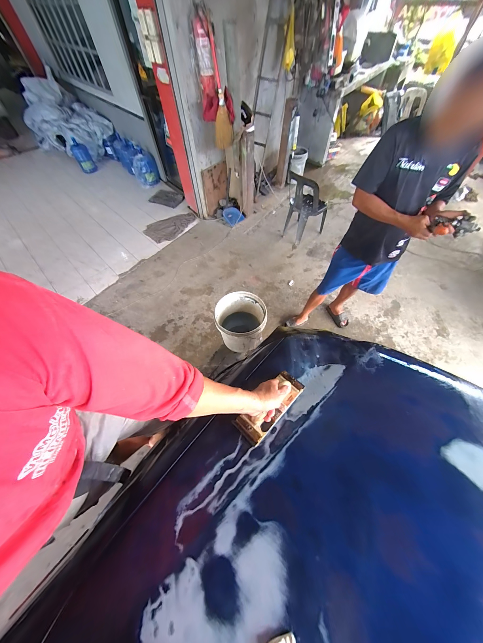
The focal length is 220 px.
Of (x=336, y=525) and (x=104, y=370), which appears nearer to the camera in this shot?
(x=104, y=370)

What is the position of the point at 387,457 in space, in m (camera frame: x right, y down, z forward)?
(0.368, 0.344, 0.542)

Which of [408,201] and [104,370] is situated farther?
[408,201]

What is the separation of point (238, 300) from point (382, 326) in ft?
6.002

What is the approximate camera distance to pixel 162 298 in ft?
8.315

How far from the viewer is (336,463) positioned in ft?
1.742

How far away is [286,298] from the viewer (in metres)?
2.543

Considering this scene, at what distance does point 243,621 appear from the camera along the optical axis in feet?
1.233

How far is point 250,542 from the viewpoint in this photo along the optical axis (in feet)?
1.431

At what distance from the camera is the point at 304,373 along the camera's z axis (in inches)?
28.11

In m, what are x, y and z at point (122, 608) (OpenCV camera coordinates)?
(-0.227, 0.549, 0.411)

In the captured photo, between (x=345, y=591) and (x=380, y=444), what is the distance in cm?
29.6

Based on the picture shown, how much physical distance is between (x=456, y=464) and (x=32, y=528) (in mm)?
855

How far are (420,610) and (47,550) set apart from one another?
3.052 feet

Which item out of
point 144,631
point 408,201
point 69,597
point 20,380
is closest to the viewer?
point 20,380

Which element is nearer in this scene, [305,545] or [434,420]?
[305,545]

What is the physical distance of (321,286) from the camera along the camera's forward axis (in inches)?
73.31

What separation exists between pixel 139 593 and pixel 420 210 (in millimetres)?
1859

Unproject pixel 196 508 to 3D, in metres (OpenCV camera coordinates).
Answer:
(-0.100, 0.413, 0.473)

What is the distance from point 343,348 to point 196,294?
2058 millimetres

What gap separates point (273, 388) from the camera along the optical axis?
548mm

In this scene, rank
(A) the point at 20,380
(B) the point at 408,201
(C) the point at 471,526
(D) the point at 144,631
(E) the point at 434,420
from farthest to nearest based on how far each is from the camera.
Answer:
(B) the point at 408,201, (E) the point at 434,420, (C) the point at 471,526, (D) the point at 144,631, (A) the point at 20,380

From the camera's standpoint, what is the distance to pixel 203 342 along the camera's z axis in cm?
219.5
